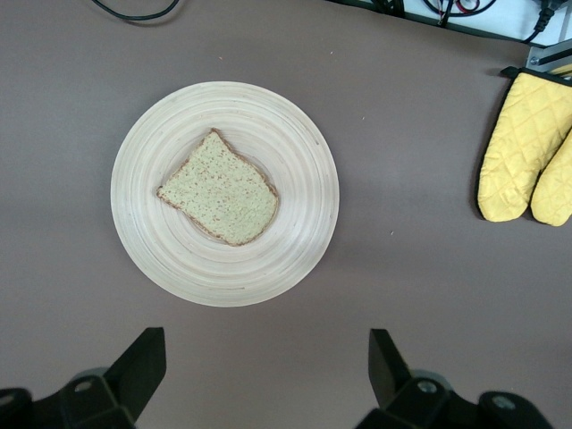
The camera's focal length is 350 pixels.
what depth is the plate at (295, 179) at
It's 0.498m away.
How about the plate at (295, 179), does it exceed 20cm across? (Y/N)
Y
